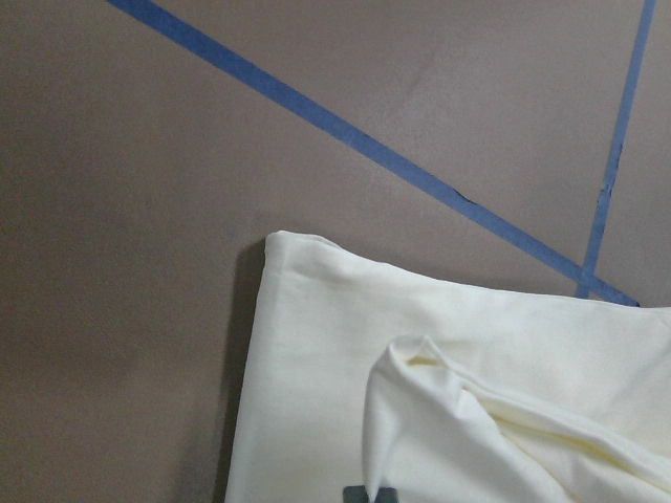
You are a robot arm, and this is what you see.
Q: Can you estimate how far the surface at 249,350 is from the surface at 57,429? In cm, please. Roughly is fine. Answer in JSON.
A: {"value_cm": 7}
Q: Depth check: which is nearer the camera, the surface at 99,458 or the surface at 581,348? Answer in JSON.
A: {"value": "surface at 99,458"}
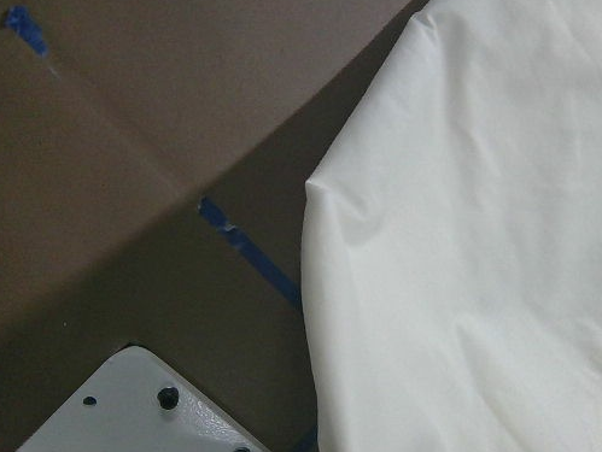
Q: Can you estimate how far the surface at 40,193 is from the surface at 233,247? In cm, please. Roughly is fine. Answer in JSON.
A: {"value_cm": 11}
